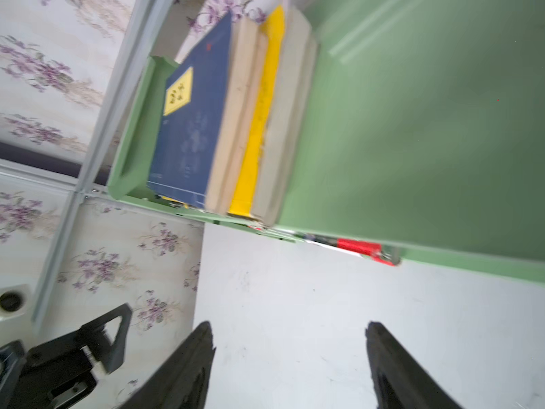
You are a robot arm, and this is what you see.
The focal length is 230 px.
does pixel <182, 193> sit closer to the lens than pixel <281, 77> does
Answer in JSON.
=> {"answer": false}
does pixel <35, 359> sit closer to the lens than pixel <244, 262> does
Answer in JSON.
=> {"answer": true}
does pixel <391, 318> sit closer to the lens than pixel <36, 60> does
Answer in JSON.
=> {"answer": true}
